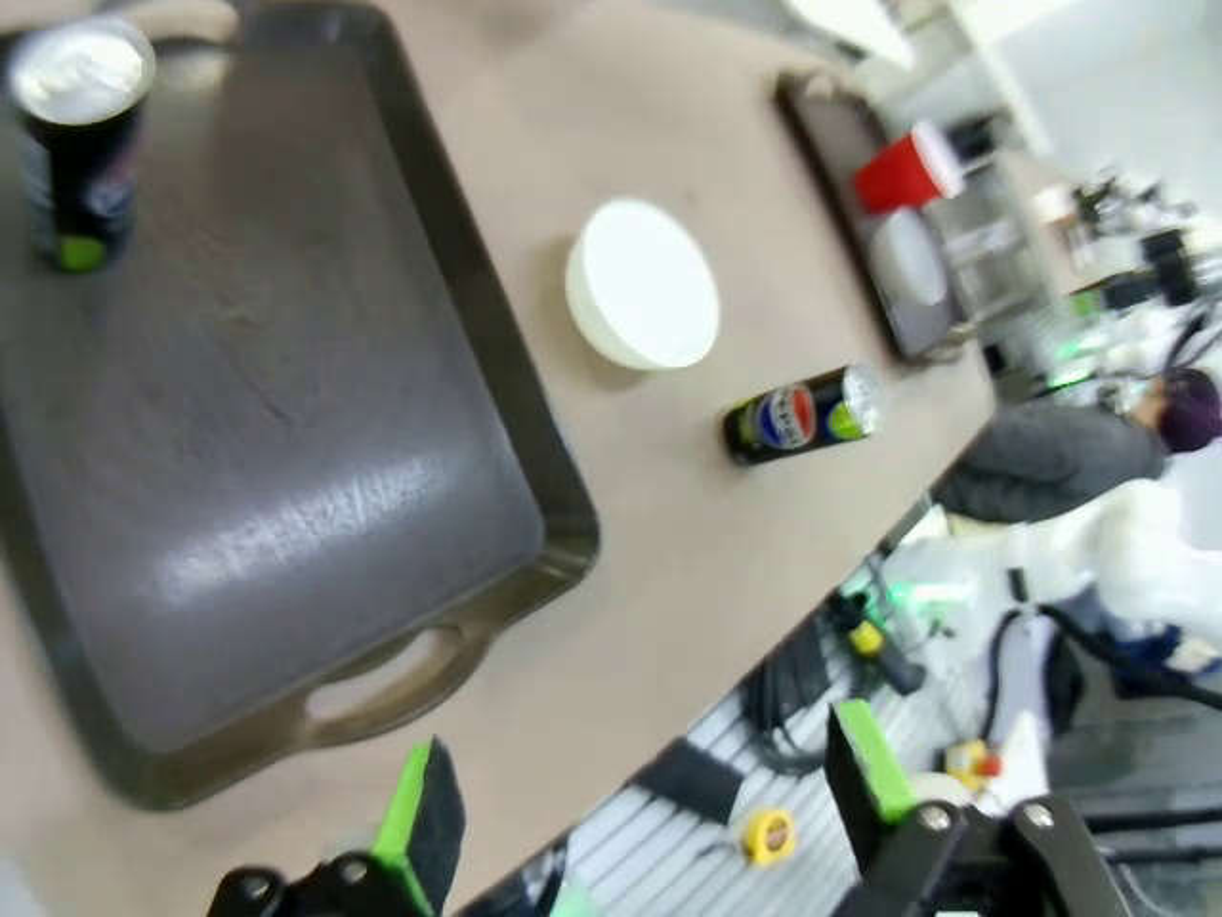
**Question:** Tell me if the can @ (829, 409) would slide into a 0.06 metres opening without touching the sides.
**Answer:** Yes

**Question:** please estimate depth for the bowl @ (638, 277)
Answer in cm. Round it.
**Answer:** About 42 centimetres.

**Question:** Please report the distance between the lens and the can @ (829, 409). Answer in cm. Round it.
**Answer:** Somewhere near 43 centimetres.

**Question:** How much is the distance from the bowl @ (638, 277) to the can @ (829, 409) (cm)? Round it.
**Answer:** Approximately 15 centimetres.

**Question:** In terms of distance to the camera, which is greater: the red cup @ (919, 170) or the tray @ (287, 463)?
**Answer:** The red cup is the more distant one.

